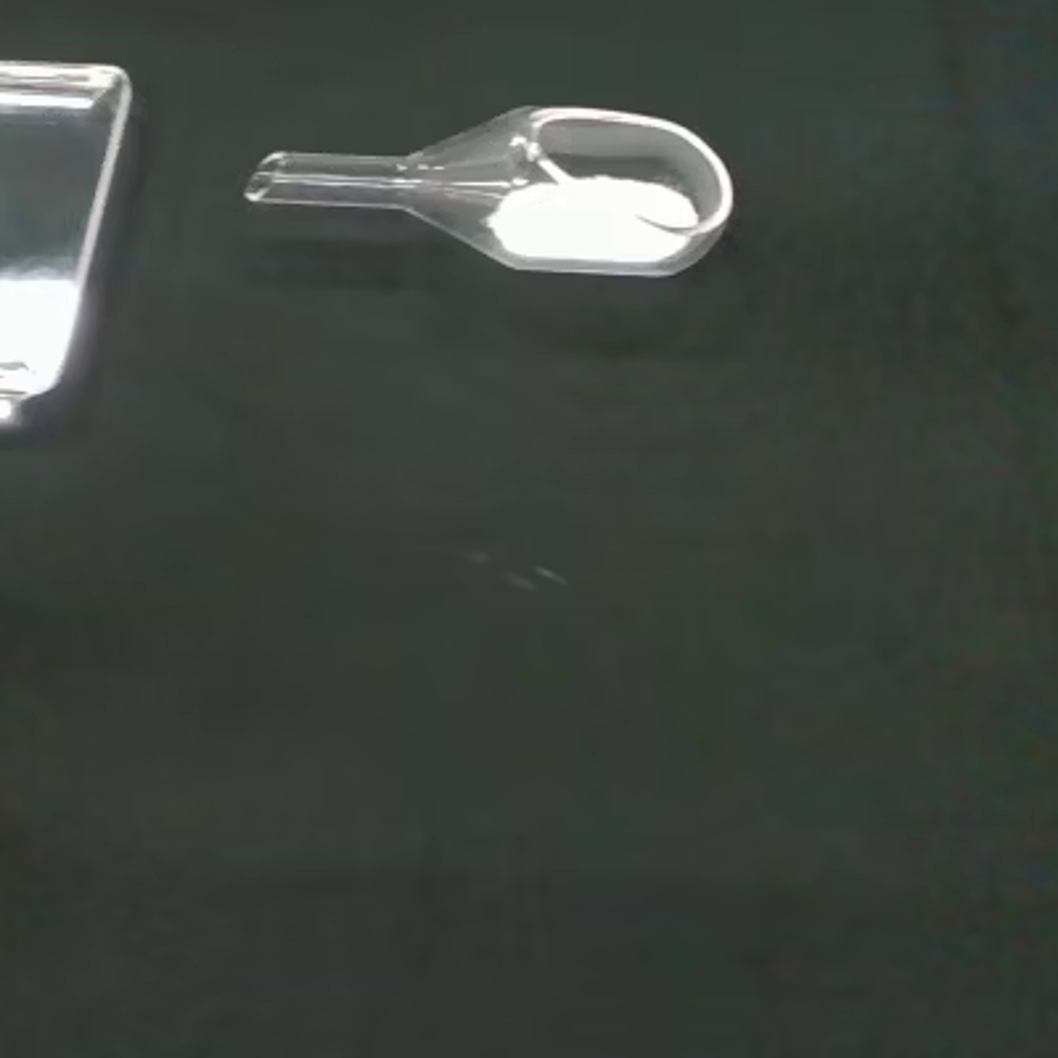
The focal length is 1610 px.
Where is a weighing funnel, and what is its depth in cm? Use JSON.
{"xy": [466, 191], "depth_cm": 35.6}
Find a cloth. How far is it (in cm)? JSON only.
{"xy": [747, 662], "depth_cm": 30.4}
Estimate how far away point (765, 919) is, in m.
0.278
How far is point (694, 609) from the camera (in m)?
0.310
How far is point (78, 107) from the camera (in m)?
0.386
